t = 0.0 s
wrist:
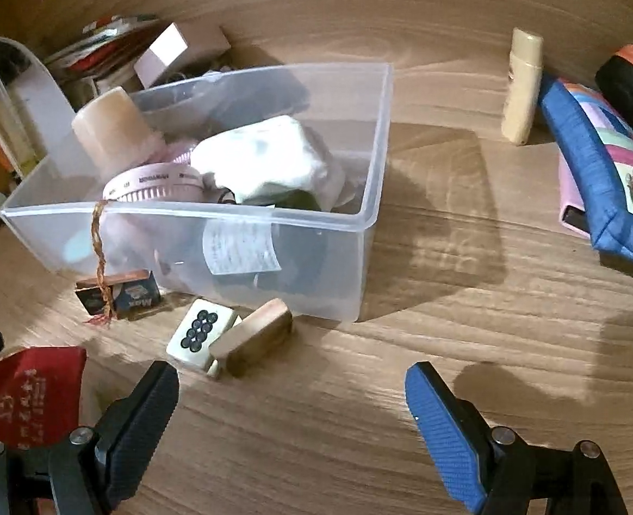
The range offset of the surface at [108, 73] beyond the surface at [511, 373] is 0.111m.
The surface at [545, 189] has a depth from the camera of 0.209m.
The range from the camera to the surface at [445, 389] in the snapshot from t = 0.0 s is 0.091m.
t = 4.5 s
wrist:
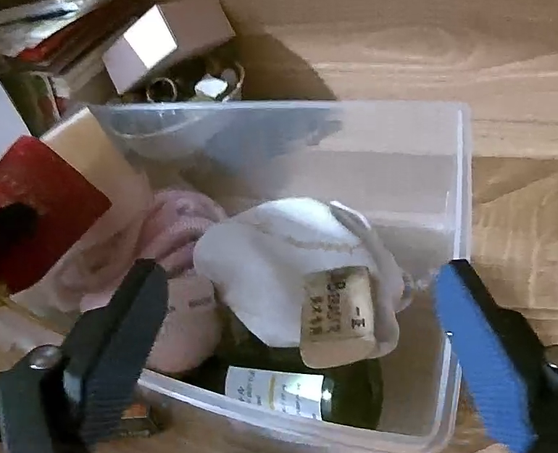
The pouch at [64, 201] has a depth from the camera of 0.199m.
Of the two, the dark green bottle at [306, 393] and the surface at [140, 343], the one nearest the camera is the surface at [140, 343].
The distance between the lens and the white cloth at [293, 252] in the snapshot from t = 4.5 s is 0.180m.
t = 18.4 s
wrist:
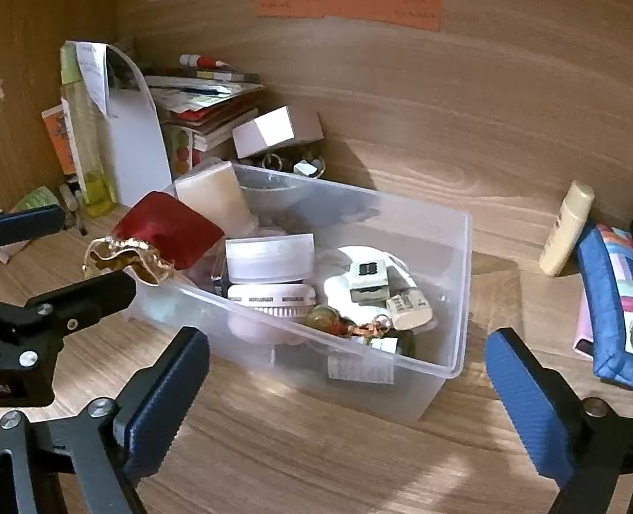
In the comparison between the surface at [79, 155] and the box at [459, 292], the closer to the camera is the box at [459, 292].
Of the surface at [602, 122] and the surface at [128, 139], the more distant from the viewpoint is the surface at [128, 139].
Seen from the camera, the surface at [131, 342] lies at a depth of 0.264m.
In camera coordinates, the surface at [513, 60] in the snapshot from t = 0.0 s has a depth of 0.200m.
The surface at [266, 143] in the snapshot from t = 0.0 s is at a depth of 0.162m.
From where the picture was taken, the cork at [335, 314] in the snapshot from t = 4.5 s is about 0.141m away.
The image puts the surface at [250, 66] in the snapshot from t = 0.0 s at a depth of 0.316m.
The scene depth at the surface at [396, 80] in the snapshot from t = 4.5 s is 0.302m.
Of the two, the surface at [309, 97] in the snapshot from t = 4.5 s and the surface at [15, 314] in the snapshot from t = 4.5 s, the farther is the surface at [309, 97] in the snapshot from t = 4.5 s.
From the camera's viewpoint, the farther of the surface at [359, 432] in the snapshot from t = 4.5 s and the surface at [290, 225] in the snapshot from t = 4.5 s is the surface at [290, 225] in the snapshot from t = 4.5 s.
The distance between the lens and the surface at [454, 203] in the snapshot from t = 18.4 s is 0.376m.
